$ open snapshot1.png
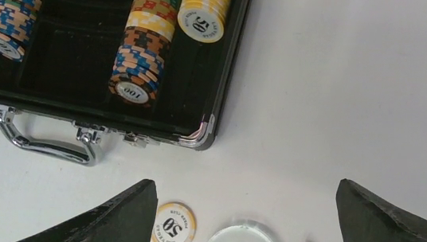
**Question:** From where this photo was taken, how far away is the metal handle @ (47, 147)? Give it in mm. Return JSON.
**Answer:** {"result_mm": 331}

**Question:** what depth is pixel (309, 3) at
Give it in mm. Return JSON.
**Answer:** {"result_mm": 301}

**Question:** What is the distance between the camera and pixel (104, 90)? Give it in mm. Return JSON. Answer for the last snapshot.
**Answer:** {"result_mm": 324}

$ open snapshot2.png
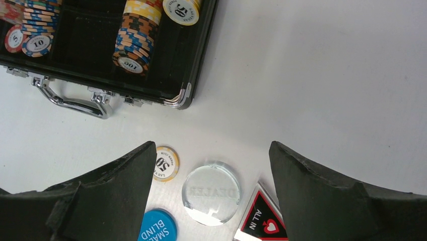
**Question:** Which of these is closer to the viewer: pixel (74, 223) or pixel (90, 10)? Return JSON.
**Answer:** {"result": "pixel (74, 223)"}

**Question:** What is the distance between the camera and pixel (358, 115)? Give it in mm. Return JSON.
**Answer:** {"result_mm": 206}

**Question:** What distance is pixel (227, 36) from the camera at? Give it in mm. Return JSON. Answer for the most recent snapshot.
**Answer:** {"result_mm": 243}

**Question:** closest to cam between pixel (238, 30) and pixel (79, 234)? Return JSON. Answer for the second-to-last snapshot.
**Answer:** {"result": "pixel (79, 234)"}

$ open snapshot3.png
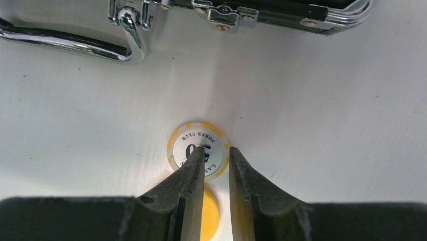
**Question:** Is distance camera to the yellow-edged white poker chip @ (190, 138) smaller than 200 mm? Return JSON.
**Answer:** {"result": true}

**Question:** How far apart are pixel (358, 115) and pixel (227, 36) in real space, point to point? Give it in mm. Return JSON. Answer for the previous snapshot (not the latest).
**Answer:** {"result_mm": 157}

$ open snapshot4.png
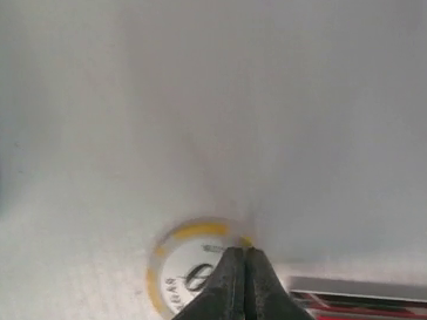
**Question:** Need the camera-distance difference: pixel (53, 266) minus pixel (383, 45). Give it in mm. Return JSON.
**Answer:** {"result_mm": 33}

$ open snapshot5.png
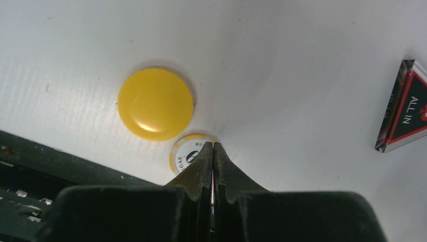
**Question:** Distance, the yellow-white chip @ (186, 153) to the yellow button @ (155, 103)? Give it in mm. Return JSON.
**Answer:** {"result_mm": 44}

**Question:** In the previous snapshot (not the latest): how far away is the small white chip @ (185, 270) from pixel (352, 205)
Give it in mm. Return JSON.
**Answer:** {"result_mm": 55}

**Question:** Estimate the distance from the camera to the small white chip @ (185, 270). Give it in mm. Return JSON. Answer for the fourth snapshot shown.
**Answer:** {"result_mm": 158}

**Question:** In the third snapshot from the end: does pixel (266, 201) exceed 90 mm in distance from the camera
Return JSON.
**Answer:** {"result": false}

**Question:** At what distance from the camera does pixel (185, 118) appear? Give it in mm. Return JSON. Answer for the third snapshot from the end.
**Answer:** {"result_mm": 152}

